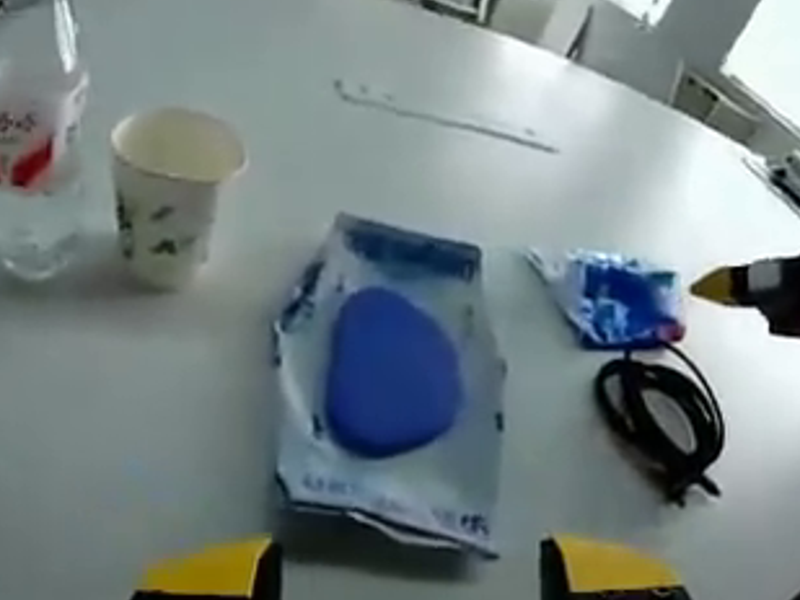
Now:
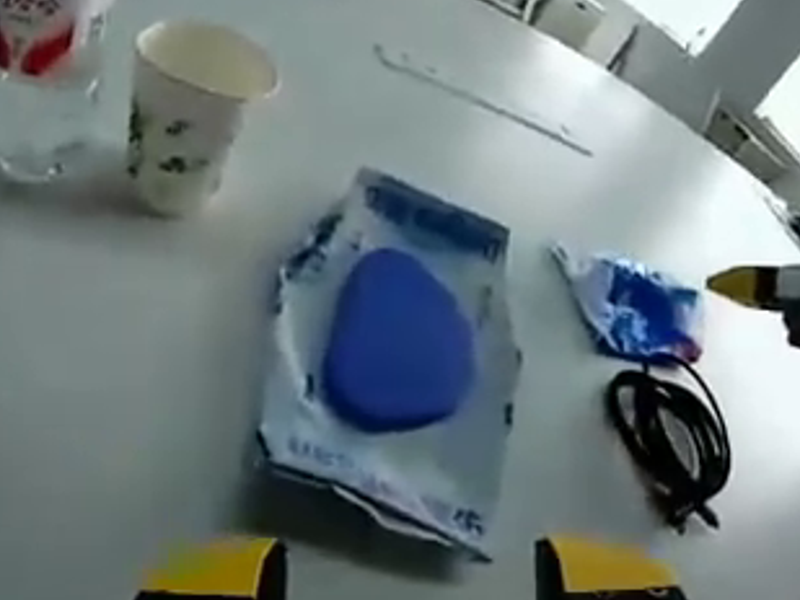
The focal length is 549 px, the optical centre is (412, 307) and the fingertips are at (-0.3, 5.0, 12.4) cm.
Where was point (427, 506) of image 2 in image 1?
[436, 517]
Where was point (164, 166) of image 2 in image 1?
[155, 250]
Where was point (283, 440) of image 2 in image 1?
[298, 479]
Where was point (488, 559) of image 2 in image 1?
[495, 556]
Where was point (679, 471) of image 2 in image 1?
[673, 450]
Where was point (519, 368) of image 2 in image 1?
[504, 378]
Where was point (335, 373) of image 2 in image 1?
[337, 411]
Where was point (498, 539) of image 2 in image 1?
[503, 537]
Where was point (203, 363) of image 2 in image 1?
[218, 421]
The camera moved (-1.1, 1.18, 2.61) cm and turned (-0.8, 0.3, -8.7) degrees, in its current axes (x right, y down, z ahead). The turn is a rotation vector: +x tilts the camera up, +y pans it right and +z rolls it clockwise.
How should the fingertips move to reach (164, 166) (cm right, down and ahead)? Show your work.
In image 1: (155, 250)
Lens distortion: too large to triangulate
Depth by eye ~ 22.7 cm
Right of the camera ~ -11.4 cm
Down from the camera ~ -6.4 cm
From the fingertips = (right, down, depth) - fingertips = (-11.4, -6.4, 22.7) - (-0.3, 5.0, 12.4) = (-11.1, -11.4, 10.3) cm
Is that point where the fingertips would close? no
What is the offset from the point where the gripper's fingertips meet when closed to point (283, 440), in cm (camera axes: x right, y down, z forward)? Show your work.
In image 1: (298, 479)
Lens distortion: too large to triangulate
Depth by eye ~ 18.7 cm
Right of the camera ~ -4.6 cm
Down from the camera ~ 4.7 cm
From the fingertips = (right, down, depth) - fingertips = (-4.6, 4.7, 18.7) - (-0.3, 5.0, 12.4) = (-4.3, -0.3, 6.3) cm
Is that point where the fingertips would close? no
